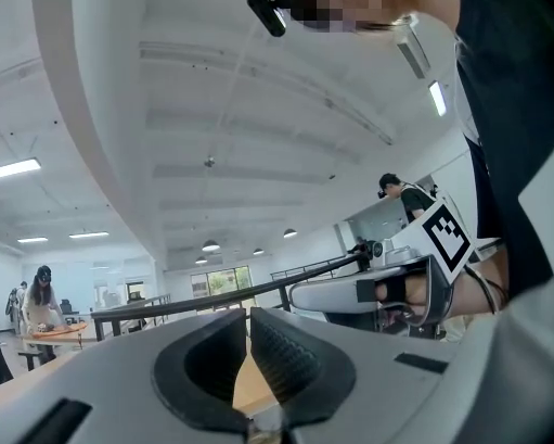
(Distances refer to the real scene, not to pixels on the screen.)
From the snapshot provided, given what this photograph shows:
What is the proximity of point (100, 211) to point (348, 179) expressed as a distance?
843.6cm

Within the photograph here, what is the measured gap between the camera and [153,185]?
329.3cm

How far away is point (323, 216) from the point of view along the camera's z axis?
22.087ft

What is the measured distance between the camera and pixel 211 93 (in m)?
2.02

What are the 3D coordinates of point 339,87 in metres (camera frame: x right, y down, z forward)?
(1.141, -2.263, 2.308)

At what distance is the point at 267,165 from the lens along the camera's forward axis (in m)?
4.29

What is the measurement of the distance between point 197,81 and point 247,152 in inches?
76.04

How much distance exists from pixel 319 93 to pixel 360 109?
45.74 inches

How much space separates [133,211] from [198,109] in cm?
192.1

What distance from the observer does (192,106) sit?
210.2cm

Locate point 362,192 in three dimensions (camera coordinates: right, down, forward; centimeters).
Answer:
(303.3, -102.5, 555.7)

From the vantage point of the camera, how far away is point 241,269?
24.025ft

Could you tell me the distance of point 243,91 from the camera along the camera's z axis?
2.16 meters

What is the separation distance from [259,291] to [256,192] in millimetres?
4327

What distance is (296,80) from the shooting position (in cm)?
199.2

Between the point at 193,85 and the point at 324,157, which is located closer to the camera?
the point at 193,85

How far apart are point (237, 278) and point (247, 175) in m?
4.92

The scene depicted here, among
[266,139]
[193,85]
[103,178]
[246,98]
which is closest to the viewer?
[103,178]

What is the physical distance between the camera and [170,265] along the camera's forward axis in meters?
6.54

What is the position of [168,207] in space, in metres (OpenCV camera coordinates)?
(-3.377, -0.464, 4.425)

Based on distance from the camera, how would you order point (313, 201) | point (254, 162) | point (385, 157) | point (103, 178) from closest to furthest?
point (103, 178) → point (254, 162) → point (385, 157) → point (313, 201)

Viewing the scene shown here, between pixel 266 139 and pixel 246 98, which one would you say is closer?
pixel 246 98

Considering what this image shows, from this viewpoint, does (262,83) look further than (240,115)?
No
